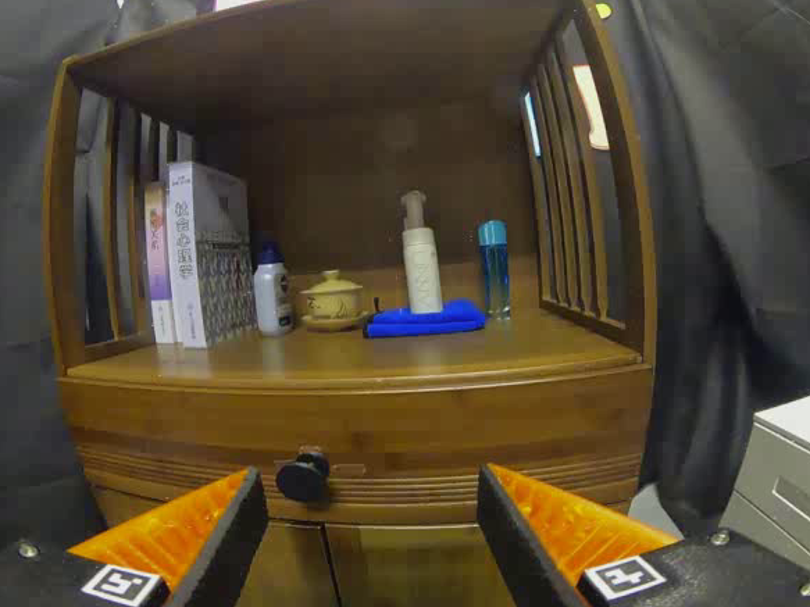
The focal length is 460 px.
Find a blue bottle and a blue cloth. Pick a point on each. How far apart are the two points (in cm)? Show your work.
Blue bottle: at (491, 234), depth ≈ 55.7 cm
Blue cloth: at (391, 324), depth ≈ 50.9 cm
Gap in the image plane ≈ 18.0 cm
Depth gap = 55.7 - 50.9 = 4.8 cm
Total distance = sqrt(gap in the image plane^2 + depth gap^2) = sqrt(18.0^2 + 4.8^2) = 18.6 cm
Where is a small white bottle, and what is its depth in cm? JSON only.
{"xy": [416, 238], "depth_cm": 58.8}
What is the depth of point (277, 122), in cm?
68.5
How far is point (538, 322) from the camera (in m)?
0.505
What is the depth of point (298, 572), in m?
0.341
